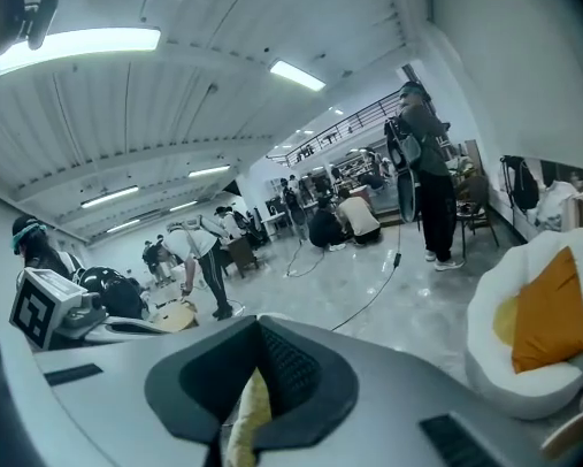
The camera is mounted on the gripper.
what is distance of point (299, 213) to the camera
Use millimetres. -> approximately 4179 mm
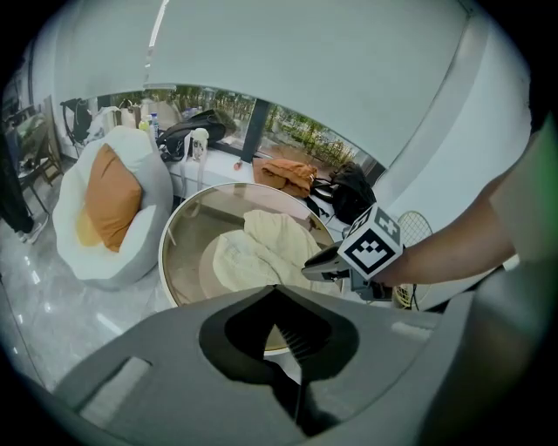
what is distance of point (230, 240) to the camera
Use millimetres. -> approximately 350 mm
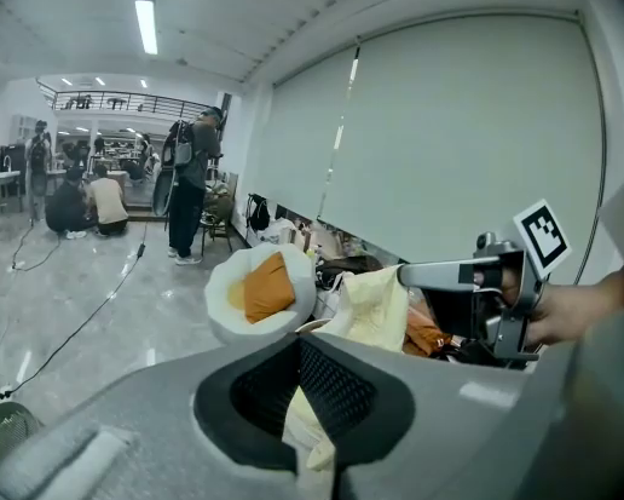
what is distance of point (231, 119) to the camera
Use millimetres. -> approximately 3309 mm
